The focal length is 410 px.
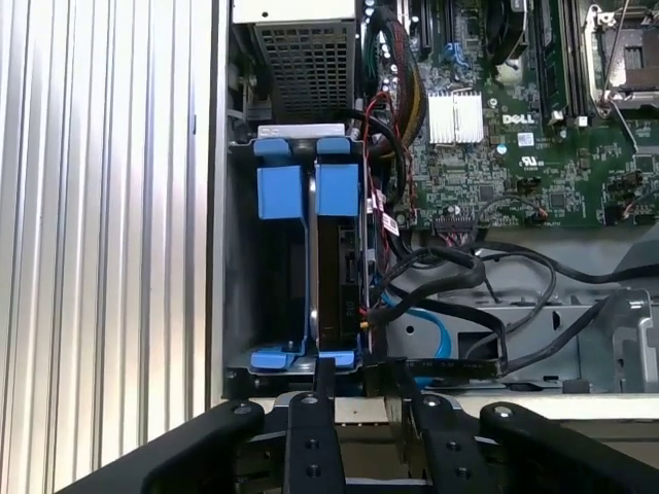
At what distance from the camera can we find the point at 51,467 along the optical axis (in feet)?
1.111

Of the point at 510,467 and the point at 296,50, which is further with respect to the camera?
the point at 296,50

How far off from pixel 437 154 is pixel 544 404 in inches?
8.75

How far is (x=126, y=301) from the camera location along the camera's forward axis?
1.170ft

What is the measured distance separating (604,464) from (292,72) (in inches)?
9.48

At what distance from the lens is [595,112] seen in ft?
1.124

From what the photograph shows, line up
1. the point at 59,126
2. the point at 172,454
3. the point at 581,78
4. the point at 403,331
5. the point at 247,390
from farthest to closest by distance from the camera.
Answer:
the point at 59,126 > the point at 581,78 > the point at 403,331 > the point at 247,390 > the point at 172,454

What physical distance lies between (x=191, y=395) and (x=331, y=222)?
230 millimetres

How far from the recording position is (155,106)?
14.97 inches

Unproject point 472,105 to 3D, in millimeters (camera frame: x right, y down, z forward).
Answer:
(120, -123, 340)

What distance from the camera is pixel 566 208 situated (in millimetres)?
338

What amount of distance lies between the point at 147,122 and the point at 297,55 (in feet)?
0.691

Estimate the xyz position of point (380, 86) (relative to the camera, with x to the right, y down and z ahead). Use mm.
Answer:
(44, -140, 343)

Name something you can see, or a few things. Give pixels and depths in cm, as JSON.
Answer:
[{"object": "disk", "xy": [336, 269], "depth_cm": 20.3}]

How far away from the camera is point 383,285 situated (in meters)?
0.219

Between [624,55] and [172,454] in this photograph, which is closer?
[172,454]

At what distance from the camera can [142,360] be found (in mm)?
350

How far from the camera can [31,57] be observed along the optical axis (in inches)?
15.26
